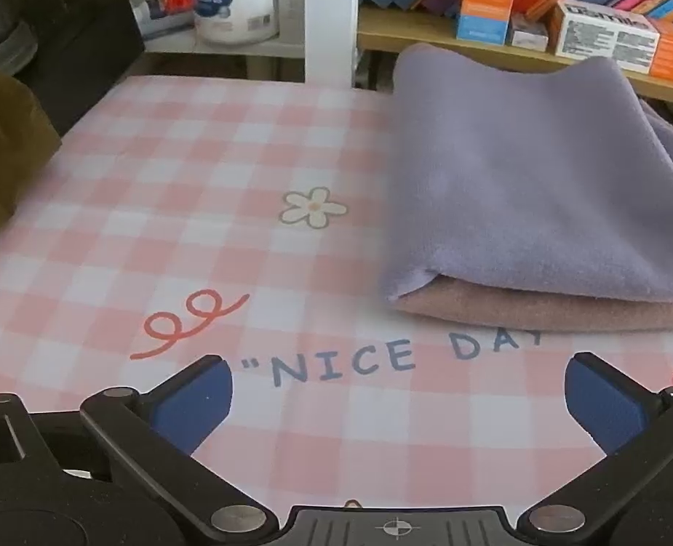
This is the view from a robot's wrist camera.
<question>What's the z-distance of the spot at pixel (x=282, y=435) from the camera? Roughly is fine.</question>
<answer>212 millimetres</answer>
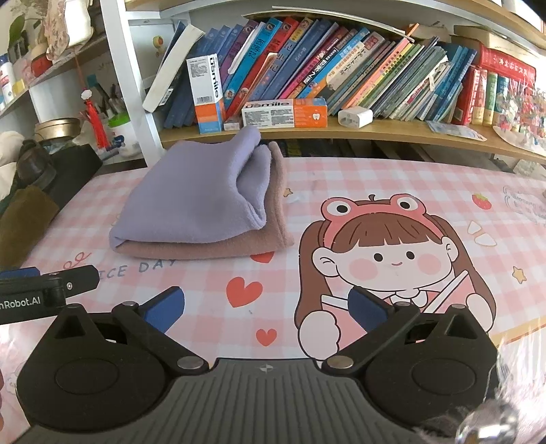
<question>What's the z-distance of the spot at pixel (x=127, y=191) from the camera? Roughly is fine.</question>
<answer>398 millimetres</answer>
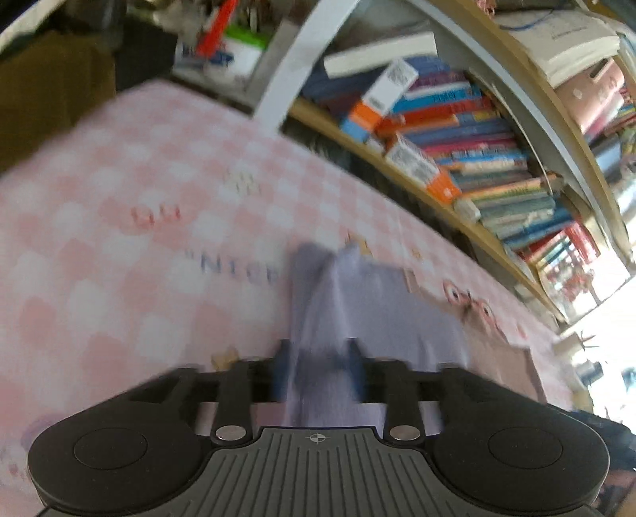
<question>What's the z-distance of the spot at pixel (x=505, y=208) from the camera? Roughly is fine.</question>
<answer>509 millimetres</answer>
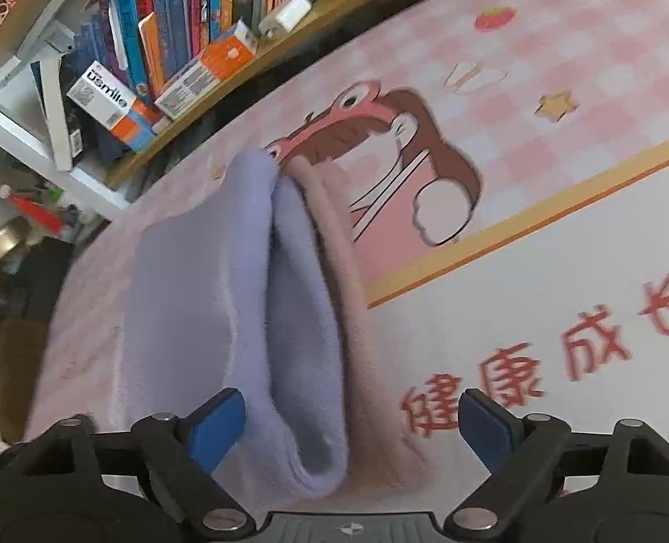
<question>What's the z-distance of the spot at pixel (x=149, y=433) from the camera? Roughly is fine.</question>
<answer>81 millimetres</answer>
